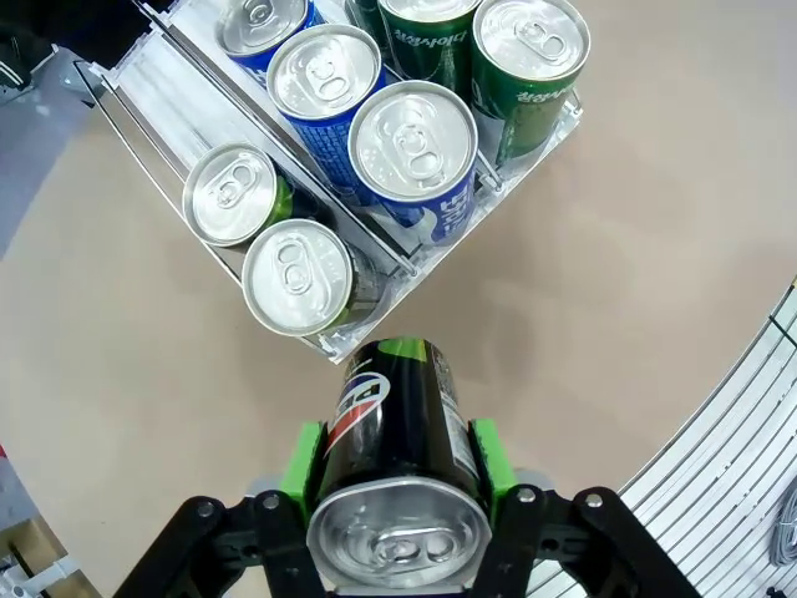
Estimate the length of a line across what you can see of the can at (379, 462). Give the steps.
Real span ≈ 4.1 cm
Edge pixels: (325, 462), (473, 462)
Span in pixels = 473 − 325 = 148 px
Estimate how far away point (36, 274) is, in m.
0.369
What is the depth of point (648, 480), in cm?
41.4
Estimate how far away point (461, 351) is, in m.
0.311
